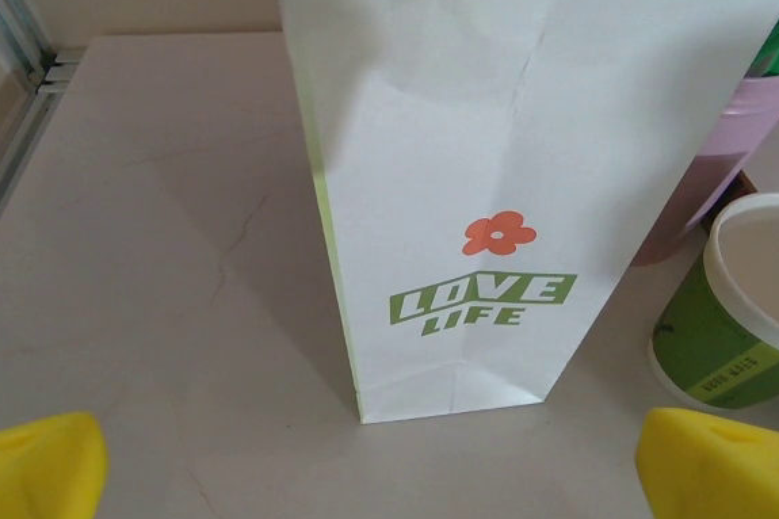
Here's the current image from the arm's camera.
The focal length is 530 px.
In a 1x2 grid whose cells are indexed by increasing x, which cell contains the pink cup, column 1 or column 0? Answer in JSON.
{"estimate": "column 1"}

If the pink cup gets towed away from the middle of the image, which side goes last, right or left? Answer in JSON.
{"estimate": "left"}

